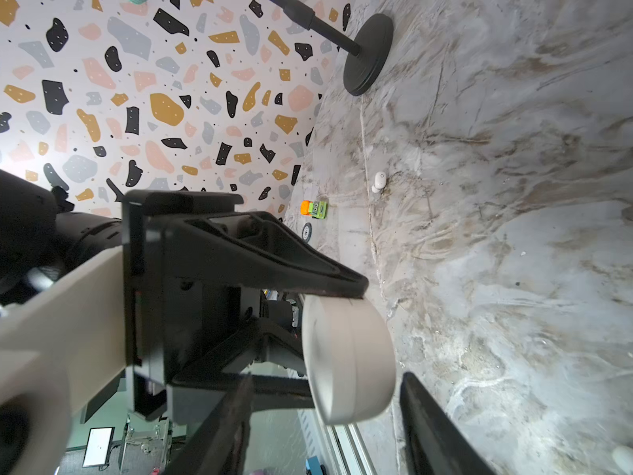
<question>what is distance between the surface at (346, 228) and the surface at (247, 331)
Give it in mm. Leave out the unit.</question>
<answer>286</answer>
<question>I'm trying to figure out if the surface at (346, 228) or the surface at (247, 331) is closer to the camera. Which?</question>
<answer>surface at (247, 331)</answer>
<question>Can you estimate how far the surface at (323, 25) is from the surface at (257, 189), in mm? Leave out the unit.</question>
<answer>402</answer>
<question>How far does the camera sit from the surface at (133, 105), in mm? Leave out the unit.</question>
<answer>562</answer>
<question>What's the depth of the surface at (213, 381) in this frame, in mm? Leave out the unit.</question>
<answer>117</answer>
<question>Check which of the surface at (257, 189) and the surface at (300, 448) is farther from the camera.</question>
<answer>surface at (257, 189)</answer>
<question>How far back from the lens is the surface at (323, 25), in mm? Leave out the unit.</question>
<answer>395</answer>
